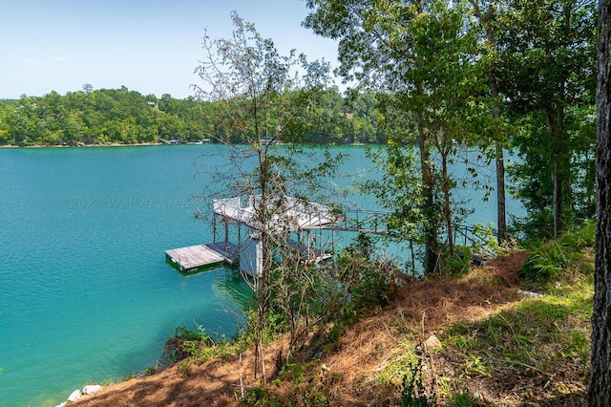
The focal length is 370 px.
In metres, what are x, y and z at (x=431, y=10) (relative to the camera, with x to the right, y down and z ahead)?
(2.44, -3.73, 7.16)

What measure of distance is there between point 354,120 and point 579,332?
341 inches

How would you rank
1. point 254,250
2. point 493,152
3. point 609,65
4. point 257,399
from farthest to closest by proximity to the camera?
point 254,250, point 493,152, point 257,399, point 609,65

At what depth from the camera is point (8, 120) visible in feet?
237

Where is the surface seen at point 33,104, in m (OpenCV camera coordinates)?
(-56.82, -20.67, 77.69)

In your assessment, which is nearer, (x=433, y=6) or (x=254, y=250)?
(x=433, y=6)

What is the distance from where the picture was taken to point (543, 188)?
13.0 metres

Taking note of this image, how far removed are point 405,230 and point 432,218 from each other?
66 cm

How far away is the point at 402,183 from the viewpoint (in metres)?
8.07

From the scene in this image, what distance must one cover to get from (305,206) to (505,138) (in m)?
4.10

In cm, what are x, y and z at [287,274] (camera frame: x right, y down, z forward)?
(-24, 97, 505)

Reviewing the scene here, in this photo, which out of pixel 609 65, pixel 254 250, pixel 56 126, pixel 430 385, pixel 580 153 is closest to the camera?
pixel 609 65

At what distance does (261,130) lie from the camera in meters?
6.38

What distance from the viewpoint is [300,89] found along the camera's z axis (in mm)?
6848

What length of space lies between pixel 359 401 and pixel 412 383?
2.03 feet

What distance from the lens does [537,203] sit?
46.4 feet

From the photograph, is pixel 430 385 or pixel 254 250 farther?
pixel 254 250

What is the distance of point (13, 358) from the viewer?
37.3 ft

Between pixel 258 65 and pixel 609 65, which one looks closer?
pixel 609 65

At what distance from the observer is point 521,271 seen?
5453mm

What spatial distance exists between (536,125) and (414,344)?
35.6ft

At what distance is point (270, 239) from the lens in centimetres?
566

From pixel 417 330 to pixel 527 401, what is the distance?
1569mm
